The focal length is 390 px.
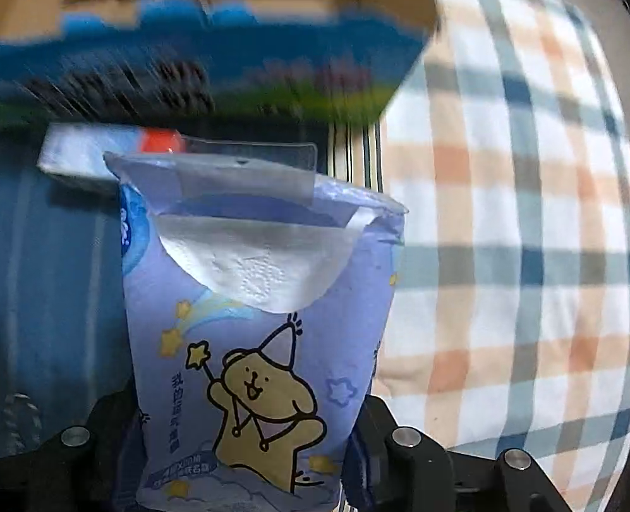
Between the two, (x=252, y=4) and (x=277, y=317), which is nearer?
(x=277, y=317)

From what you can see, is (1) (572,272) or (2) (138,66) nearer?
(2) (138,66)

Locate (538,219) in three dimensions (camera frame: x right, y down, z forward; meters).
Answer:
(0.192, -0.031, 0.293)

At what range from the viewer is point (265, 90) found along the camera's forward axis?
232 millimetres

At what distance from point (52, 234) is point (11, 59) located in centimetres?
13.2

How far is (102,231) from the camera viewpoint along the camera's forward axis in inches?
9.57

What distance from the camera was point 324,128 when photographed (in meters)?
0.275

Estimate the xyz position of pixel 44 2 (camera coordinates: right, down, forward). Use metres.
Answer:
(-0.243, -0.251, 0.248)

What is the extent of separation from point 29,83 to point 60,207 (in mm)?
96

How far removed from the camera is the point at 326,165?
0.272 meters

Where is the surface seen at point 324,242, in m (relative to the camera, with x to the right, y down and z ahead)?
(0.002, -0.003, 0.082)

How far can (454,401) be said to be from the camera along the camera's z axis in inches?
10.69

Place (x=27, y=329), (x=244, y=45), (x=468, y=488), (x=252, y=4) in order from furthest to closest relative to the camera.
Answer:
(x=252, y=4), (x=27, y=329), (x=244, y=45), (x=468, y=488)

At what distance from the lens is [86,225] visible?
0.792ft

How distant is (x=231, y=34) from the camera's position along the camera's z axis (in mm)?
175

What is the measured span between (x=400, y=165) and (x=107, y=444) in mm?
261

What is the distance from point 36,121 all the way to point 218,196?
0.270m

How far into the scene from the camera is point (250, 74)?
214 millimetres

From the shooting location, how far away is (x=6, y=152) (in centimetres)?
23.4

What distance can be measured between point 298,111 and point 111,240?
0.522 ft

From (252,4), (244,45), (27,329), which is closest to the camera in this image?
(244,45)

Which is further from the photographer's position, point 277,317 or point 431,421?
point 431,421

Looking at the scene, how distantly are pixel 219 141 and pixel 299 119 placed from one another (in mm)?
60
